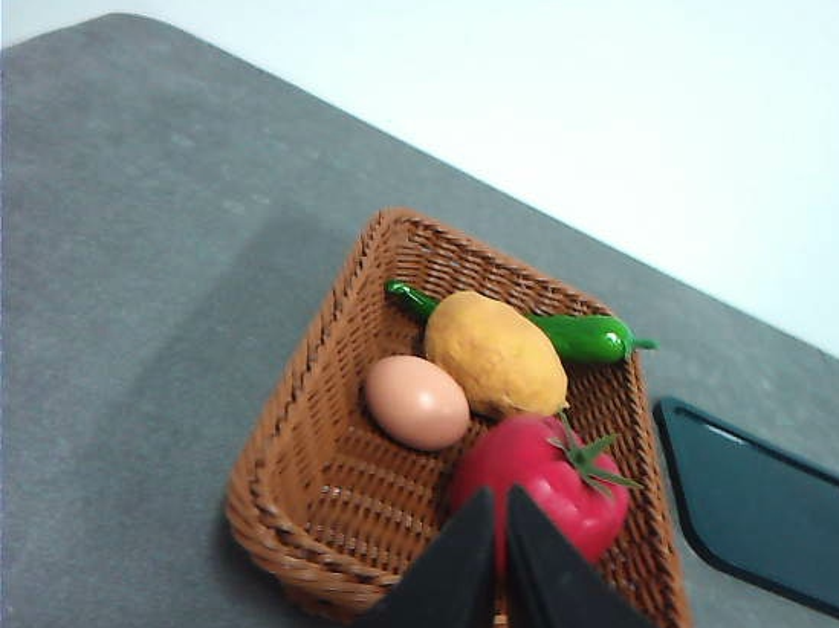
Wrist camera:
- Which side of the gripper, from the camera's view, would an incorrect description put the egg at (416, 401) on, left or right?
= right
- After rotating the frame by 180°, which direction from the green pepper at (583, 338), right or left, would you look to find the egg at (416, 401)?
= right
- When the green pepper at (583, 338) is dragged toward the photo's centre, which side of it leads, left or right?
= left
